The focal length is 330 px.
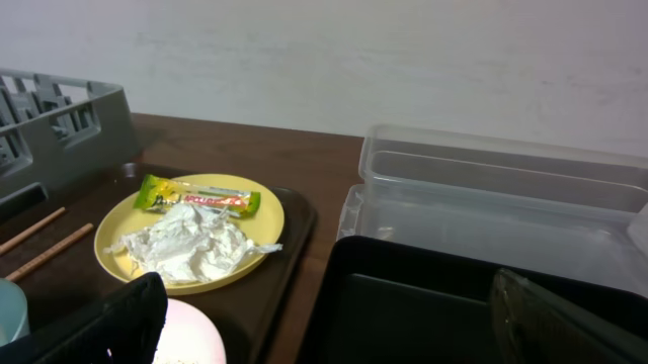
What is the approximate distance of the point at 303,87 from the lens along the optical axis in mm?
588

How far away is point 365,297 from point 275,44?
0.443 m

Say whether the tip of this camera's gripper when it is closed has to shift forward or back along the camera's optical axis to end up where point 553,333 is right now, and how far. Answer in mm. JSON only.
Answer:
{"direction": "back", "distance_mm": 24}

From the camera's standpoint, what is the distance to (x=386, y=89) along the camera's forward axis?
0.571m

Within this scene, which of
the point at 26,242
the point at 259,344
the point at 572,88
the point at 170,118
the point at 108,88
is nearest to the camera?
the point at 259,344

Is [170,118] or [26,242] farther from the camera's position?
[170,118]

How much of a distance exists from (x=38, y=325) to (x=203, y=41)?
1.563 feet

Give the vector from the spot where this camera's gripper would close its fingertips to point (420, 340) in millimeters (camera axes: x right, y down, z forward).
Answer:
(81, 95, 170)

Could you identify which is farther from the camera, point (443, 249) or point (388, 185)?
point (388, 185)

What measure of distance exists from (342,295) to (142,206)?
24.3 cm

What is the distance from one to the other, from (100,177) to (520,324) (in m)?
0.493

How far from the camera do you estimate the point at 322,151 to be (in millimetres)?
556

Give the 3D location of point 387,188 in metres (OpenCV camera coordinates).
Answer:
(0.080, 0.010, 0.396)

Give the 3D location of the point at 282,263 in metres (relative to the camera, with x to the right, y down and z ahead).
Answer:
(-0.038, 0.083, 0.329)

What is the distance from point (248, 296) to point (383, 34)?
44.6 cm

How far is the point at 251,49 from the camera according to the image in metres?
0.567

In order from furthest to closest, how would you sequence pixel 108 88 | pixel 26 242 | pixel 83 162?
pixel 108 88 > pixel 83 162 > pixel 26 242

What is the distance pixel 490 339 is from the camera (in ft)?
0.881

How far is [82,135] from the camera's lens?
1.365 feet

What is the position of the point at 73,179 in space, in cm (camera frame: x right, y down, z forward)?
(-31.0, -0.1, 40.7)

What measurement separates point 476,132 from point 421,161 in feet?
0.838

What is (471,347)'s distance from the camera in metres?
0.261

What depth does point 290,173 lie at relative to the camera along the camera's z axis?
0.489 metres

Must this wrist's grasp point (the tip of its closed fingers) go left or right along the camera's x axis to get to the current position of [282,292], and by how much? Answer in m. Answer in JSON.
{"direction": "left", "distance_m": 0.034}

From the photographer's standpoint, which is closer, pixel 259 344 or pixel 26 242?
pixel 259 344

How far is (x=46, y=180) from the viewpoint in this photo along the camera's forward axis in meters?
0.374

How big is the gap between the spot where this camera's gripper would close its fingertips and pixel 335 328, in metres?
0.196
